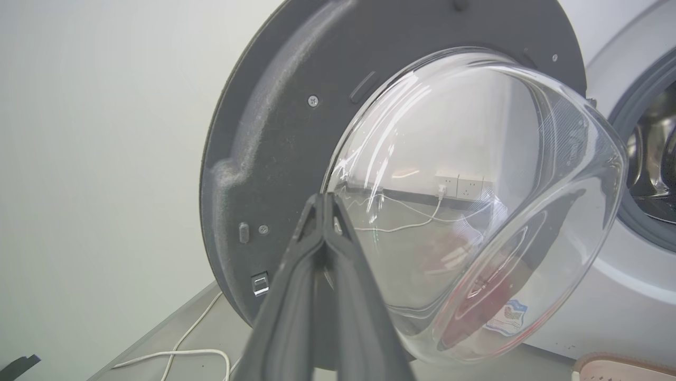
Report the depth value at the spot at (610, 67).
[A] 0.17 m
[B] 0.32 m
[B] 0.32 m

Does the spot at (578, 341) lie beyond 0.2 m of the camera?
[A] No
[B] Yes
[B] Yes

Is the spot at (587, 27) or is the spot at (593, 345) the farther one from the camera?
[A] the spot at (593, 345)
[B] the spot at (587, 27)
[A] the spot at (593, 345)

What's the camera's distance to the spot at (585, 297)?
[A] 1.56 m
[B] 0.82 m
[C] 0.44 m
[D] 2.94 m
[C] 0.44 m

